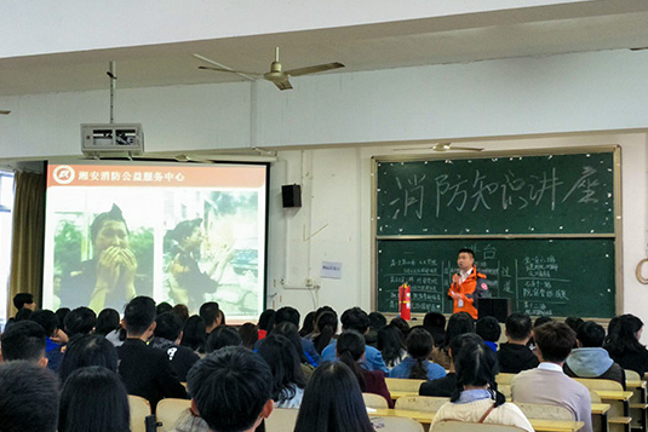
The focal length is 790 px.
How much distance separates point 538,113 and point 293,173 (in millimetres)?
4269

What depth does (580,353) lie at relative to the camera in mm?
5007

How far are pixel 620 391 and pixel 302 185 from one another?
6.38 metres

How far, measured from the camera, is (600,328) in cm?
518

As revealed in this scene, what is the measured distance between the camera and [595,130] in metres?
6.70

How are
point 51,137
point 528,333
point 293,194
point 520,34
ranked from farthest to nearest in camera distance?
point 293,194
point 51,137
point 520,34
point 528,333

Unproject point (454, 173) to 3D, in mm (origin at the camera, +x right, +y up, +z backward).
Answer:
(1568, 508, -9509)

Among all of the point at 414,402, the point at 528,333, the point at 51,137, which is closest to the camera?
the point at 414,402

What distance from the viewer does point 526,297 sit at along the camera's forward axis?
9.02 m

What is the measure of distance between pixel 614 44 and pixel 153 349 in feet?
15.6

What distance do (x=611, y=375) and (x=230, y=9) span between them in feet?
10.5

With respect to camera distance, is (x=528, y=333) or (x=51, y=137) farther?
(x=51, y=137)

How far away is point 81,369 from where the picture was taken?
213 centimetres

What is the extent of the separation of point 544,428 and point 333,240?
7.00 m

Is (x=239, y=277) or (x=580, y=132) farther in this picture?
(x=239, y=277)

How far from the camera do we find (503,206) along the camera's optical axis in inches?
363

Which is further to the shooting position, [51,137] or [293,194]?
[293,194]

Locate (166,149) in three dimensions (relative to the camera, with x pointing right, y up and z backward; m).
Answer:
(-1.65, 0.70, -8.27)

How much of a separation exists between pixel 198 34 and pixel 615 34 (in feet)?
12.2

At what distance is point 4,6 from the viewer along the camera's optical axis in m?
4.77

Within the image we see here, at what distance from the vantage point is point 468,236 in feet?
30.7

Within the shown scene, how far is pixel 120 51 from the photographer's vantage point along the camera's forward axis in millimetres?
4642

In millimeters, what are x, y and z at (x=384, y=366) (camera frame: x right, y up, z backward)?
(381, -947, -5005)
